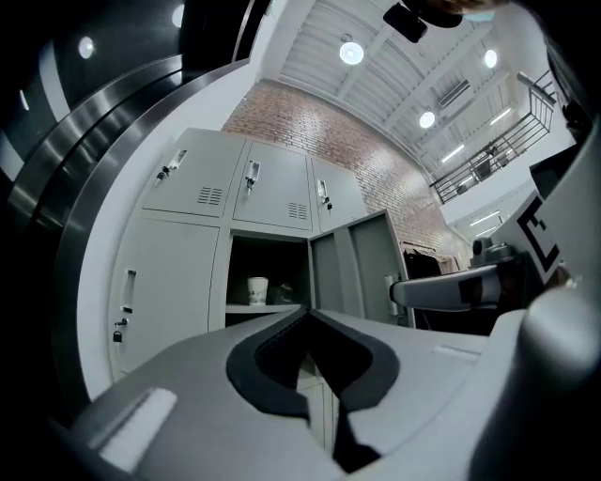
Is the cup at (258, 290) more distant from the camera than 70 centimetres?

no

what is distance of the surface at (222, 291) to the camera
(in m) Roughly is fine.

0.31 metres

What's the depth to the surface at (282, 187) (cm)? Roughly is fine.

50 centimetres

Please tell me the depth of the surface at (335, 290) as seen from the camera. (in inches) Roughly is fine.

14 inches

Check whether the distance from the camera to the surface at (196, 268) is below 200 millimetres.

no

